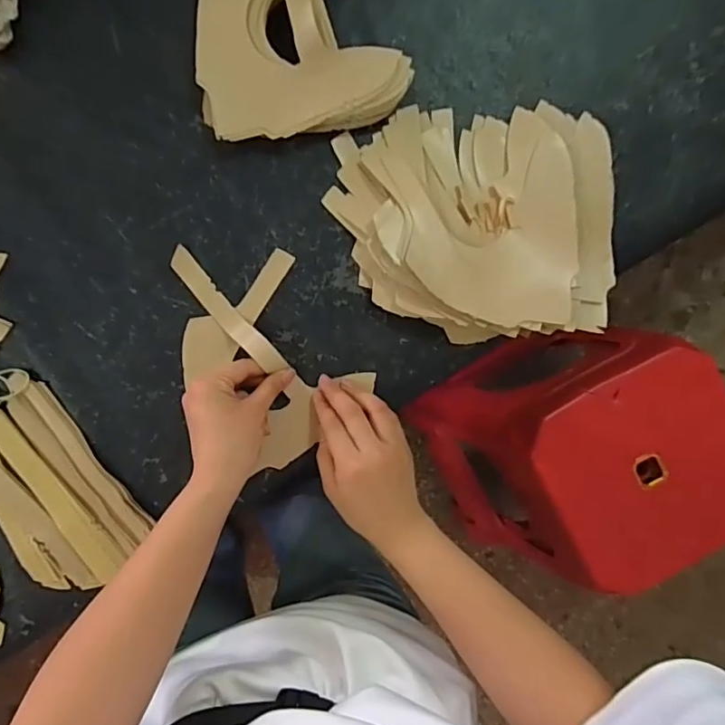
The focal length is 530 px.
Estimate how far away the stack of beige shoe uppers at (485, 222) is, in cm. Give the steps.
Edges: (321, 203), (614, 203)
Actual size ≈ 25.3 cm
Apparent size = 614 - 321 = 293 px
Depth = focal length · actual size / apparent size = 530 · 25.3 / 293 = 45.8 cm
